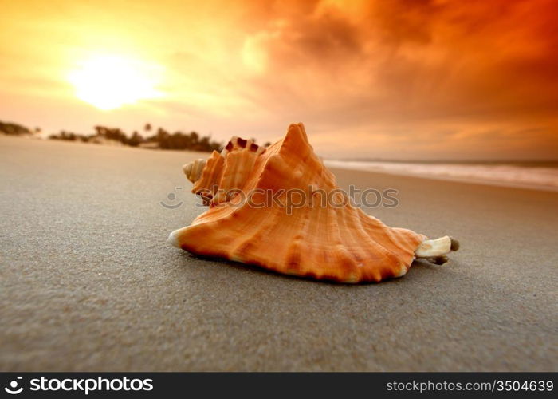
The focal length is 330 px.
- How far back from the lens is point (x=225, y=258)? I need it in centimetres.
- 17.8 cm
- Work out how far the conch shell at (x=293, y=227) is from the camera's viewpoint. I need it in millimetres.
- 188 mm
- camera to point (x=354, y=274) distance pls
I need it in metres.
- 0.166 m
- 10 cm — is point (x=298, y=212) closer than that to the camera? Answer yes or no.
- no
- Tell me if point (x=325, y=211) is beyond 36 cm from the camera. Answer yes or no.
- no
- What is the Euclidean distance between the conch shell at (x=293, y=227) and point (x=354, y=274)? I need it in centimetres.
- 4.3 cm
